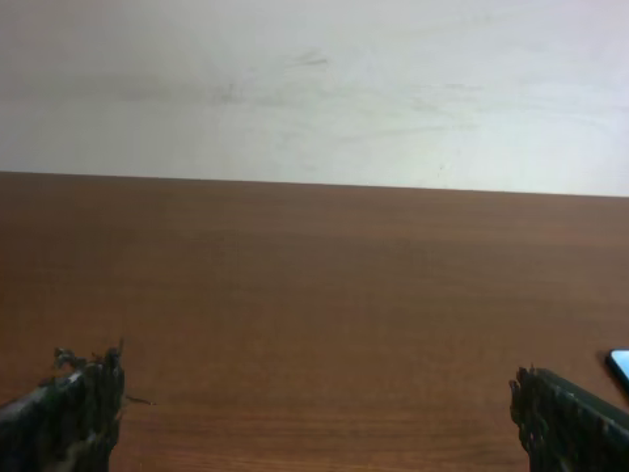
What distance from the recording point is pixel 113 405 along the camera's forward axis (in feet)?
0.309

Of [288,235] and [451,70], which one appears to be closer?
[288,235]

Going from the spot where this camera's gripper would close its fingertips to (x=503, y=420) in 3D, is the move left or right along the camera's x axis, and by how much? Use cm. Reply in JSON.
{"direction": "right", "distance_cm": 12.7}

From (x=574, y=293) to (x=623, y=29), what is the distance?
338 mm

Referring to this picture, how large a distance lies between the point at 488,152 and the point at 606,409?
1.859 feet

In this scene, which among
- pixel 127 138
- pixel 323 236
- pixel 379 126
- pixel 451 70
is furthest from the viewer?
pixel 127 138

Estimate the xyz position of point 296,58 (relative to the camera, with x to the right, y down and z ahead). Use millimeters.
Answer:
(-23, -228, 547)

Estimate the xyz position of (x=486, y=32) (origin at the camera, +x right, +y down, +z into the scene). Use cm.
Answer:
(21.1, -24.9, 51.2)

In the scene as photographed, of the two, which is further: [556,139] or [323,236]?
[556,139]

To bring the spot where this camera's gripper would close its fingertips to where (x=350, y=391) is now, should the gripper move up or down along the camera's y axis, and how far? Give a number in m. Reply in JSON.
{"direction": "down", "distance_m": 0.078}

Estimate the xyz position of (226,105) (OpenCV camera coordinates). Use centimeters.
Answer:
(-12.0, -17.8, 58.4)

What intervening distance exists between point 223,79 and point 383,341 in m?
0.407

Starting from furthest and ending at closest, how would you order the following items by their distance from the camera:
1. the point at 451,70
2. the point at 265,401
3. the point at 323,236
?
the point at 451,70
the point at 323,236
the point at 265,401

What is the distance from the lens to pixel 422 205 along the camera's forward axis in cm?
57.2

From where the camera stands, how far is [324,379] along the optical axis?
31.6 centimetres

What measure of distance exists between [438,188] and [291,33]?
0.956 feet

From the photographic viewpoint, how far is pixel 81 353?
1.104 ft

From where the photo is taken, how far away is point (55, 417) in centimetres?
7.9

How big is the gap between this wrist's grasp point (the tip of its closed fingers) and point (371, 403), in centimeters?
22.2

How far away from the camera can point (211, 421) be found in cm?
28.3

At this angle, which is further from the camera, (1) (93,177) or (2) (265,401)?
(1) (93,177)

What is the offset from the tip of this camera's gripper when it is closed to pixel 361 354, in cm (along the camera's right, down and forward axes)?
(3.5, 6.0, 24.2)

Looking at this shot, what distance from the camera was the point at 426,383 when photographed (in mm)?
312

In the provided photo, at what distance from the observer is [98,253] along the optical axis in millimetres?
462

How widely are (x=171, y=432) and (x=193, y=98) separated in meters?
0.444

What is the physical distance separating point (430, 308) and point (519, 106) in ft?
1.089

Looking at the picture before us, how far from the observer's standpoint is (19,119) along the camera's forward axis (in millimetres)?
618
